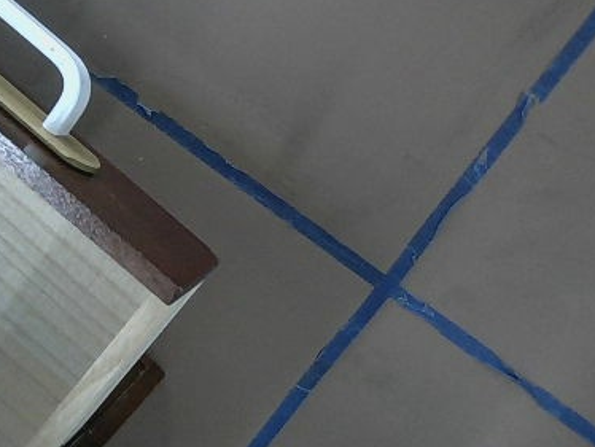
does the camera sit more than 9 in from point 301,352
Format: JSON
=> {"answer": true}
does the camera sit more than 5 in from point 61,142
Format: JSON
=> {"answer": true}
does the camera sit more than 10 in from point 509,142
Format: JSON
=> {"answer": true}
does the camera sit more than 43 in from point 484,408
Format: JSON
=> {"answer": false}
does the camera sit more than 40 in from point 425,261
Format: JSON
=> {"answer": false}
does the camera sit more than 26 in from point 27,228
Format: JSON
=> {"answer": false}
Depth estimate for point 226,153, please. (in inches) Format: JSON
=> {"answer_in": 17.7}
